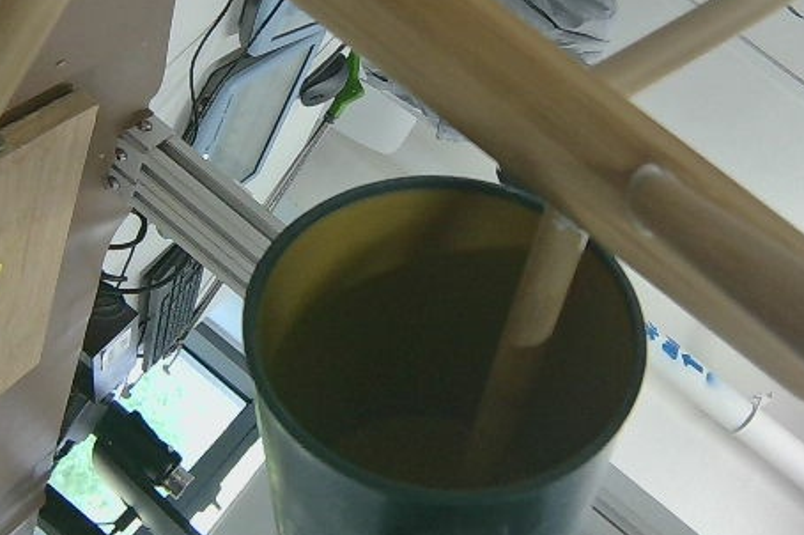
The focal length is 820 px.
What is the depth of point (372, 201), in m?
0.18
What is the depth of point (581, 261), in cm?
17.3
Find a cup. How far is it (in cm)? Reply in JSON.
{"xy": [379, 296], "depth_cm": 19.8}
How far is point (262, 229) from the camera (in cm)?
55.1
